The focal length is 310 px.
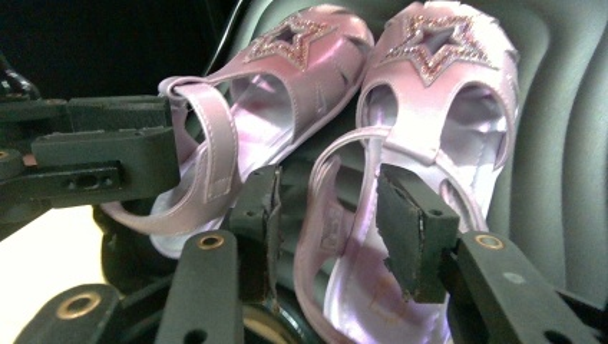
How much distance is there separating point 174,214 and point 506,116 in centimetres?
14.8

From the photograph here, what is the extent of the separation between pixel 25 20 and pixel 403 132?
111.5cm

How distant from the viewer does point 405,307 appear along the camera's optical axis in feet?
0.396

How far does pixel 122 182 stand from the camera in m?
0.106

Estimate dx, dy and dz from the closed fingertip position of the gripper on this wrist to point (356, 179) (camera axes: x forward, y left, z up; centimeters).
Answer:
(5.6, -2.0, 0.2)

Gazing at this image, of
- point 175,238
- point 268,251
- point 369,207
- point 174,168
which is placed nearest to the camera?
point 268,251

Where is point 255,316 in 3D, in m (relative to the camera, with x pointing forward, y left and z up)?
(0.141, 0.021, -0.066)

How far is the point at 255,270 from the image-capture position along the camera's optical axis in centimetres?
7.5

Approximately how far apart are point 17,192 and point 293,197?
0.118 m

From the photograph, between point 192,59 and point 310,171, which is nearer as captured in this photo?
point 310,171

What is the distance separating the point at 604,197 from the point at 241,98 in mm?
193

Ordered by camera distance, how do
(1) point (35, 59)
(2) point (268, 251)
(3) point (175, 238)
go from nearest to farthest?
1. (2) point (268, 251)
2. (3) point (175, 238)
3. (1) point (35, 59)

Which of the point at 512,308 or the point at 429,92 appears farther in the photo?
the point at 429,92

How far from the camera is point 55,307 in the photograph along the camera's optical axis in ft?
0.173

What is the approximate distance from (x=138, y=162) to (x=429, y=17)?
0.143 m

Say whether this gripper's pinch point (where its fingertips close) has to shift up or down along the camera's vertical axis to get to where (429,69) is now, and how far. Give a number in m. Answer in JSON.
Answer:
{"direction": "up", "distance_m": 0.050}

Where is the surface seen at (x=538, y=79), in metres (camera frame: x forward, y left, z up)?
(0.157, -0.120, 0.047)

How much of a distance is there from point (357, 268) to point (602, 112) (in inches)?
5.23

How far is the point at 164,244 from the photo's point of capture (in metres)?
0.176

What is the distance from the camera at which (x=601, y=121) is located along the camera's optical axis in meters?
0.140

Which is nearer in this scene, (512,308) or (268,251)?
(512,308)

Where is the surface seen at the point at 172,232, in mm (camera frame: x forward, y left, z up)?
(146, 61, -29)

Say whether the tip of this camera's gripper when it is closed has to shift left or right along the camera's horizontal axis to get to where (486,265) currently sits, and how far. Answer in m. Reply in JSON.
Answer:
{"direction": "right", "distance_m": 0.028}

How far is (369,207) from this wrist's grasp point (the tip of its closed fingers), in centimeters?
3.4

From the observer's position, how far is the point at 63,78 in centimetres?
89.3

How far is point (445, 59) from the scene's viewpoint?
5.24 inches

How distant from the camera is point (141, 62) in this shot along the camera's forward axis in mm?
1130
